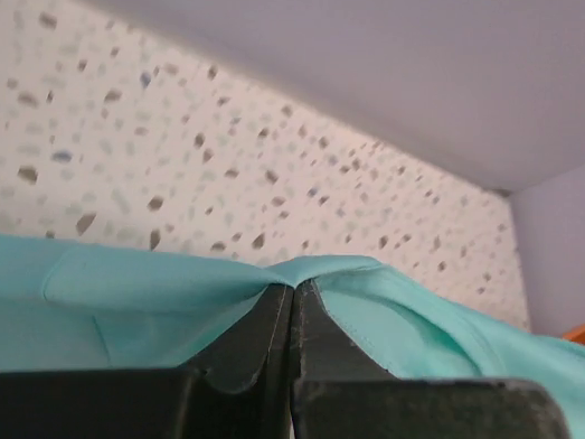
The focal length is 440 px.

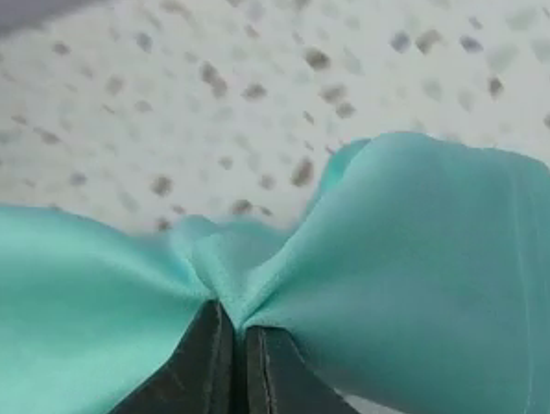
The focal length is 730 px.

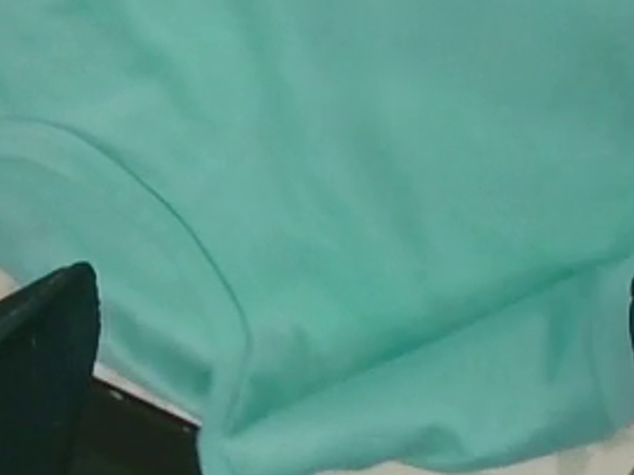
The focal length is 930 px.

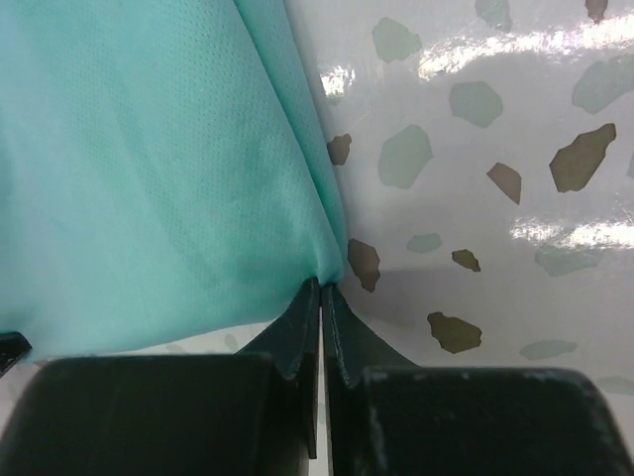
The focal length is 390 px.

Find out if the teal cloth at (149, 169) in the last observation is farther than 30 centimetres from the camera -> No.
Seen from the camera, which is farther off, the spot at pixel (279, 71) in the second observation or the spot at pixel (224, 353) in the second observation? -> The spot at pixel (279, 71) in the second observation.
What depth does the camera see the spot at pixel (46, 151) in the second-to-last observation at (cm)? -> 34 centimetres.
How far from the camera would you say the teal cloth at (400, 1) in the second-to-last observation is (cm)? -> 27 centimetres.
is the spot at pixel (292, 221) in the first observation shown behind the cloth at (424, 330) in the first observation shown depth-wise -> Yes.
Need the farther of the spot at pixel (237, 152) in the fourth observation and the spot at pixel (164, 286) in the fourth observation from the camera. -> The spot at pixel (164, 286) in the fourth observation.
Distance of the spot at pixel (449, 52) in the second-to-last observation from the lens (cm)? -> 27 centimetres.
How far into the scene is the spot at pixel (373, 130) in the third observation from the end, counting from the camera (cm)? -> 56 centimetres.
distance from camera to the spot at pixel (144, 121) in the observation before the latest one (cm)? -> 32 centimetres.
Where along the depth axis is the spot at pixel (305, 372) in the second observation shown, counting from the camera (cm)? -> 10 centimetres.
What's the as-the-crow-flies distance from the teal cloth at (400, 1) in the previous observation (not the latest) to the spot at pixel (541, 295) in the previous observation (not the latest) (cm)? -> 10 centimetres.
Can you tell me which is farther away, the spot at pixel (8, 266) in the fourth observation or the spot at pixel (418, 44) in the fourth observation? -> The spot at pixel (8, 266) in the fourth observation.
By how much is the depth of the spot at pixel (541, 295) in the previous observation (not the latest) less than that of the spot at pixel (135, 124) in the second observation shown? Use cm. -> 42 centimetres.
